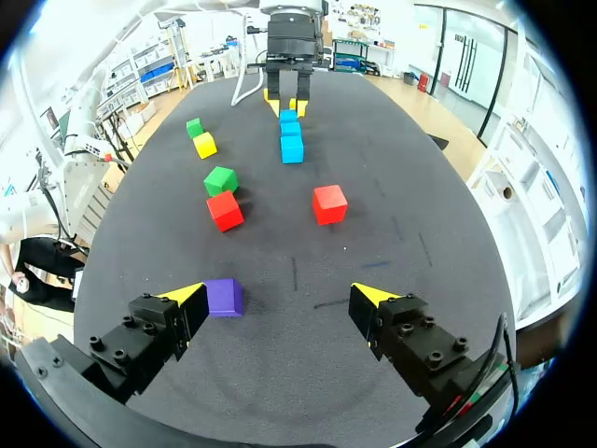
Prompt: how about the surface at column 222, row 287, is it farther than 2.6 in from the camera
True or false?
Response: true

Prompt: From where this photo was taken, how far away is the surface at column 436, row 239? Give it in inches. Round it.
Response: 8 in

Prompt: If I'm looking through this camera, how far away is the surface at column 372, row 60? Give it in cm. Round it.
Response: 297 cm

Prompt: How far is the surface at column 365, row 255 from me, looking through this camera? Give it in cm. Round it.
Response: 20 cm

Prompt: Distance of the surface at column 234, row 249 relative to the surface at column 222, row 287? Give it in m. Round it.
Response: 0.06 m

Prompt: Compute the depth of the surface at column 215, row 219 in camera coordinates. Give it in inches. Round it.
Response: 8 in

